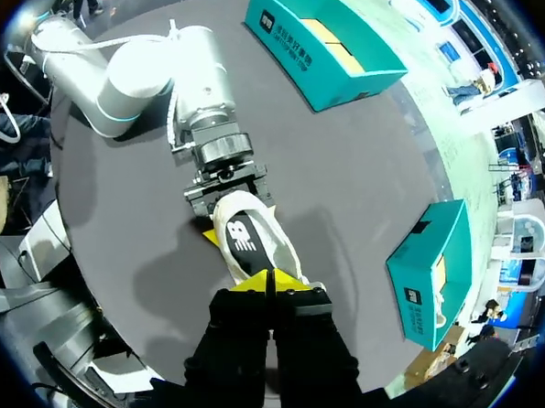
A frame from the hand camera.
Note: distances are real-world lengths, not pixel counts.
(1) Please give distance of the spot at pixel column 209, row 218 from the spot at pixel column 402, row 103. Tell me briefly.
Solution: It comes to 224.7 cm.
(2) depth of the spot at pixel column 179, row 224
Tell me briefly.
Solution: It's 30.5 cm away.
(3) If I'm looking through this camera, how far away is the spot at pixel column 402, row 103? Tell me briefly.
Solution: The depth is 154.5 cm.
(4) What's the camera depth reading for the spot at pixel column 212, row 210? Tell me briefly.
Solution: 29.9 cm, roughly.
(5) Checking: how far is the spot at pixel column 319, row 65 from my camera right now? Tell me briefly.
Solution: Its depth is about 30.2 cm.
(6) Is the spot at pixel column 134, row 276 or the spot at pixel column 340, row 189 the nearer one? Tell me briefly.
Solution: The spot at pixel column 134, row 276 is closer.
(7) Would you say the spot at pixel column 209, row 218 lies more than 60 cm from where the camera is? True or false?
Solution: false
